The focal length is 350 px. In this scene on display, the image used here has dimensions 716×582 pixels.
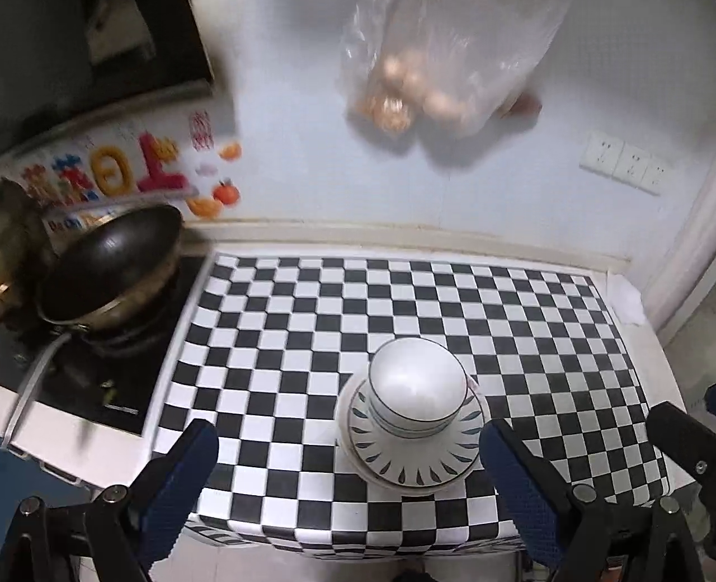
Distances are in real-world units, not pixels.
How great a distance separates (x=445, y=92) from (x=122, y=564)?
1.799ft

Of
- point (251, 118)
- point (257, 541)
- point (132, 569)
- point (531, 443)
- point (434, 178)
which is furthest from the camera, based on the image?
point (434, 178)

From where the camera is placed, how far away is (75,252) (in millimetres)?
519

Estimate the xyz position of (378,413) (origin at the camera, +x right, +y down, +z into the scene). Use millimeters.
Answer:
(22, 129, 346)

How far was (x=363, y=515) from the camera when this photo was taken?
353 millimetres

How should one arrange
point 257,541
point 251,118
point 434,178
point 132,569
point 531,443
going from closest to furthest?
point 132,569, point 257,541, point 531,443, point 251,118, point 434,178

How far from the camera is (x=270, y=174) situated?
62.7cm

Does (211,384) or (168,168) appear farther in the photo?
(168,168)

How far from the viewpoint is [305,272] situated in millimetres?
653

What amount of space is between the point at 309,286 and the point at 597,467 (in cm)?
59.0

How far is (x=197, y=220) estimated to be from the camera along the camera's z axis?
0.702 meters

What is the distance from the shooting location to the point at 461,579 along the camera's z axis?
0.809 m

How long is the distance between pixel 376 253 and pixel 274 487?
48.3 centimetres

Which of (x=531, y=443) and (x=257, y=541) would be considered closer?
(x=257, y=541)

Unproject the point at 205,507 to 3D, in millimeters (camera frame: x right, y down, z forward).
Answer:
(-195, 272, 343)

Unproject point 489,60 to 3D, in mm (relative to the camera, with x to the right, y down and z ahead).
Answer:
(188, -333, 384)

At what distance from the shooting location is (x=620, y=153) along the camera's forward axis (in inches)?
19.92

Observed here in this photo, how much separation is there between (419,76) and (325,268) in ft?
1.286

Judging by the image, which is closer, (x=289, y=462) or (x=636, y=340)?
(x=289, y=462)

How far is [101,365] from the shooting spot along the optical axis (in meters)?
0.469

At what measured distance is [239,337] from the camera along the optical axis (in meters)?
0.541

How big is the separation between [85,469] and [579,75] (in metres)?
1.034

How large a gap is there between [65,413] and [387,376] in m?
0.546
